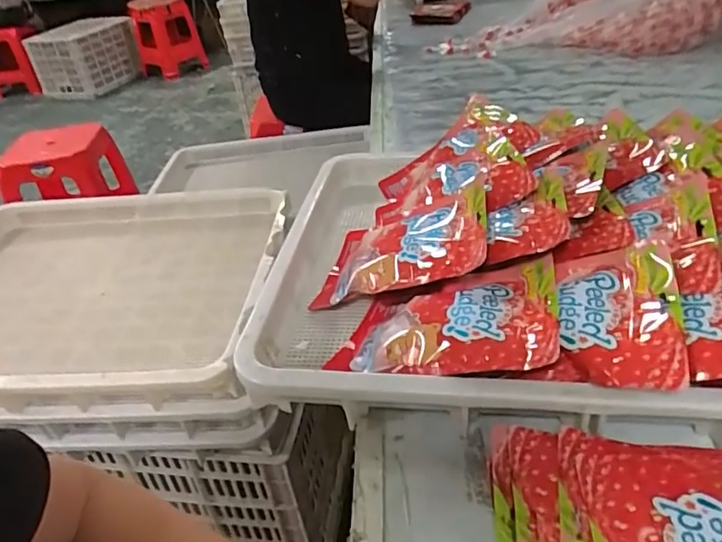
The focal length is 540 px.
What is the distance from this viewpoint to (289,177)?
160.2cm

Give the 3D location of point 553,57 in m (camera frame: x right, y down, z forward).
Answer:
(0.478, -0.531, 1.341)

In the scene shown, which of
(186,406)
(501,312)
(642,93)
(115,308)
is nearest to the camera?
(501,312)

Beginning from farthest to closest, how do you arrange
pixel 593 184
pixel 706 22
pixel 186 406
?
pixel 706 22
pixel 186 406
pixel 593 184

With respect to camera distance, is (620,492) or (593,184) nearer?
(620,492)

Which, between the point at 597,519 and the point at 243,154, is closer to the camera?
the point at 597,519

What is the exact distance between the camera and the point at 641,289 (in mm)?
462

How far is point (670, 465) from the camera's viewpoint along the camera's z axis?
0.411 m

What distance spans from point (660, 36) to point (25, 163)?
1875mm

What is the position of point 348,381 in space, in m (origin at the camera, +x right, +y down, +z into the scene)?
(-0.011, 0.094, 0.464)

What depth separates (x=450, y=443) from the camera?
1.603 feet

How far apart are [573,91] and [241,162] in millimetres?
939

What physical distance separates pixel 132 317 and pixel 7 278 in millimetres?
339

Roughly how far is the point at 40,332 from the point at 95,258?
0.199m

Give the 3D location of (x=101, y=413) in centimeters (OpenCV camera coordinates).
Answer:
(-34.1, 18.7, 71.2)

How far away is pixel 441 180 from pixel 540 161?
0.412ft

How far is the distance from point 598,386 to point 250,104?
2.258m

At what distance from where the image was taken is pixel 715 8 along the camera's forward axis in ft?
4.181

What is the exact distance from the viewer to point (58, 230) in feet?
3.570

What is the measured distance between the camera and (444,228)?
576 mm

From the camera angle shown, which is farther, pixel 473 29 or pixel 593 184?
pixel 473 29

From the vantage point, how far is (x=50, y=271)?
39.23 inches

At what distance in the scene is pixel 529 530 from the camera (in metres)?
0.385
